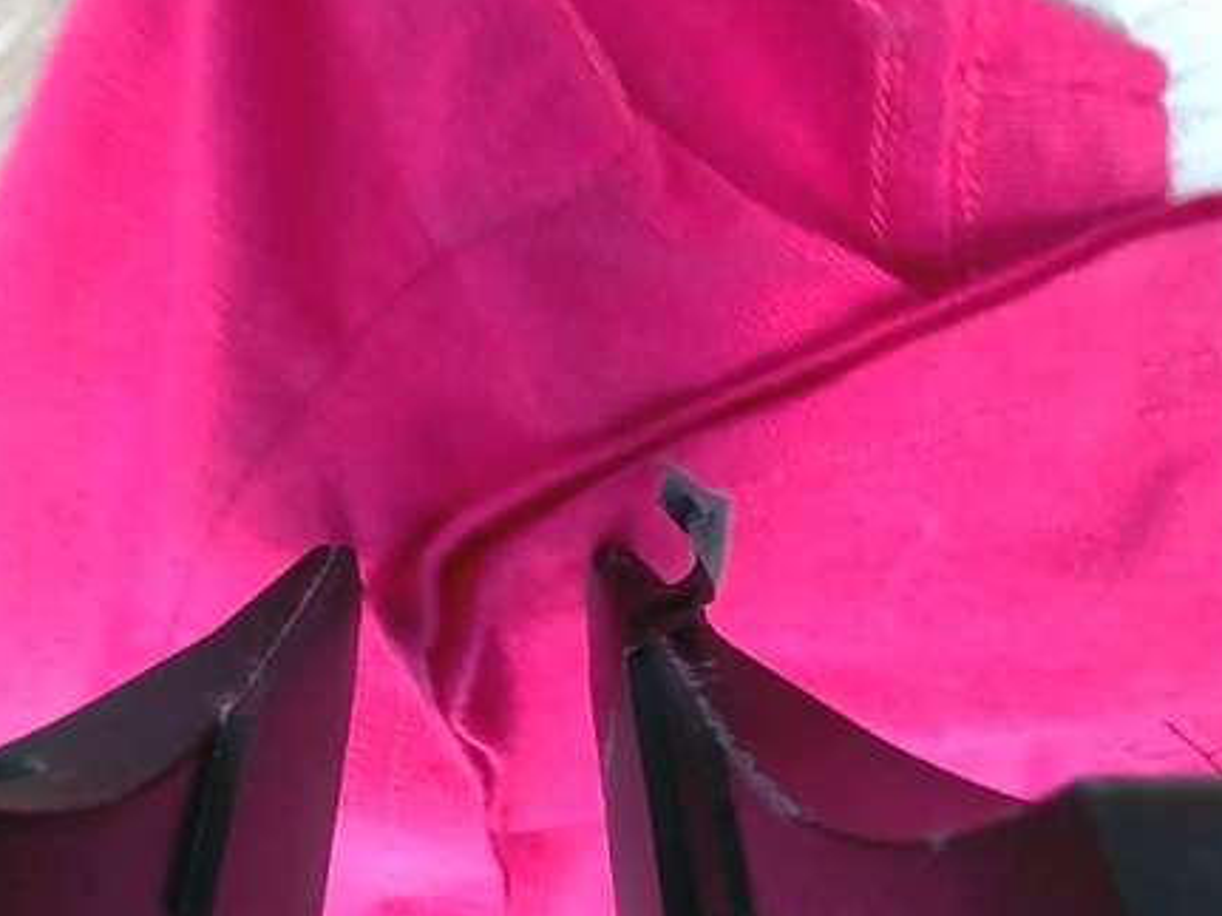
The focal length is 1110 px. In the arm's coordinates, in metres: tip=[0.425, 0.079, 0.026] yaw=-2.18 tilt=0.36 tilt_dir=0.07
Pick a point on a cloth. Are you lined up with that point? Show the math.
Cloth: at (520, 131)
Where the gripper would land: (468, 575)
Gap right in the picture ≈ 0.005 m
Gap up in the picture ≈ 0.061 m
Picture right, in the arm's axes = (cos(yaw), sin(yaw)) = (cos(-2.18), sin(-2.18)) = (-0.572, -0.820)
Picture up, in the arm's axes = (-sin(yaw), cos(yaw)) = (0.820, -0.572)
Move = gap right * picture right + gap up * picture up = 0.005 * (-0.572, -0.820) + 0.061 * (0.820, -0.572) = (0.047, -0.039) m
Target = tip + move = (0.425, 0.079) + (0.047, -0.039) = (0.472, 0.040) m
Length of the move = sqrt(0.047^2 + (-0.039)^2) = 0.061 m
Lined up (within 0.02 m)? 0.061 >= 0.02, so no
